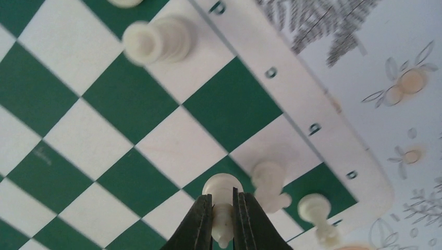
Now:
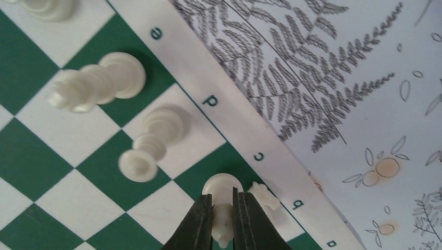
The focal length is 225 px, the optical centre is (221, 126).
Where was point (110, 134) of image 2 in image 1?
[115, 54]
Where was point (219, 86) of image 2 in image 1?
out of view
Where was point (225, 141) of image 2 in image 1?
[235, 56]
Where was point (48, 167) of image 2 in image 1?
[54, 97]
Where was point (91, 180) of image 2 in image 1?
[98, 110]
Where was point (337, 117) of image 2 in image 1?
[355, 21]
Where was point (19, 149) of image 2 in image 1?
[24, 77]
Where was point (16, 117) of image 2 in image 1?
[19, 40]
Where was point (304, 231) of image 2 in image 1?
[321, 161]
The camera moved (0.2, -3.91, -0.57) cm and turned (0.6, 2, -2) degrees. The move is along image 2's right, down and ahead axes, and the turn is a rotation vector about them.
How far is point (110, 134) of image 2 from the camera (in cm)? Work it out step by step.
In image 1: (115, 54)
Lens distortion: small
With the camera's turn undone = (115, 54) rotated by (-0.6, -2, 2) degrees = (108, 52)
Parallax in y = 52 - 134 = -82 px
Pixels from centre = 52 - 126 = -74 px
Depth = (focal length × move down - pixels from centre × move ahead) / parallax = (225 × (-3.91) - (-74) × (-0.57)) / (-82) = (-879.75 - 42.18) / (-82) = -921.93 / (-82) = 11.2 cm
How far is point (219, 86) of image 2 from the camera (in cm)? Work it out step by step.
In image 1: out of view, so can't triangulate
Depth by eye ≈ 10.1 cm
